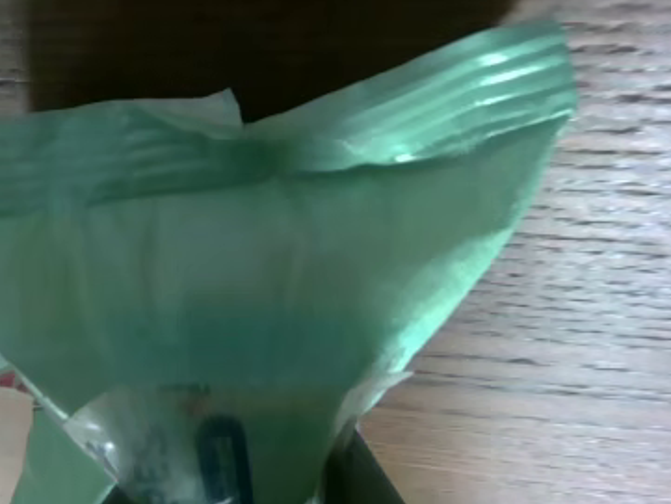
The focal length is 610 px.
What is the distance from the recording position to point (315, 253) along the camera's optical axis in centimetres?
7.4

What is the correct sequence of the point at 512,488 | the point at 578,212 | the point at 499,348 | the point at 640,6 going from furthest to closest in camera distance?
the point at 512,488, the point at 499,348, the point at 578,212, the point at 640,6

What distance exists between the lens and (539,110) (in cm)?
7.0

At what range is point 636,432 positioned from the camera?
0.401ft

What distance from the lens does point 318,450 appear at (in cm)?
7.3

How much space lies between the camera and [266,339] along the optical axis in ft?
0.245

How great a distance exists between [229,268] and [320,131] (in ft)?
0.066

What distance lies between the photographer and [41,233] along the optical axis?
78mm

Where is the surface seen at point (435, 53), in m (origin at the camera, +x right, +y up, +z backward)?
(0.010, 0.021, -0.066)

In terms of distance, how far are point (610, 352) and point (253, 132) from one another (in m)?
0.069

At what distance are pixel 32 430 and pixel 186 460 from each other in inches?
4.35

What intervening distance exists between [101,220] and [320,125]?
31 mm

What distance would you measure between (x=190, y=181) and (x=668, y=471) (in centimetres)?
11.5

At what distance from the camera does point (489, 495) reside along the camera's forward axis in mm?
152

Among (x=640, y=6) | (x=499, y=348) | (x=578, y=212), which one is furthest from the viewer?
(x=499, y=348)

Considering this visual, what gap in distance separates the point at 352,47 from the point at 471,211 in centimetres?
2.5

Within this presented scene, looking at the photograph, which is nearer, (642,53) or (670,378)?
(642,53)

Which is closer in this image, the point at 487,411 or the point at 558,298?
the point at 558,298

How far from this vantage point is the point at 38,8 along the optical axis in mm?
65

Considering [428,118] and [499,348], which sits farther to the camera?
[499,348]

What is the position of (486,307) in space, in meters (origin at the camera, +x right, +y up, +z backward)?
(0.023, -0.009, -0.098)

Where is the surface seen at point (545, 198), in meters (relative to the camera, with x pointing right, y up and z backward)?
(0.026, 0.007, -0.081)

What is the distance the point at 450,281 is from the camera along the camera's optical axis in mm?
80
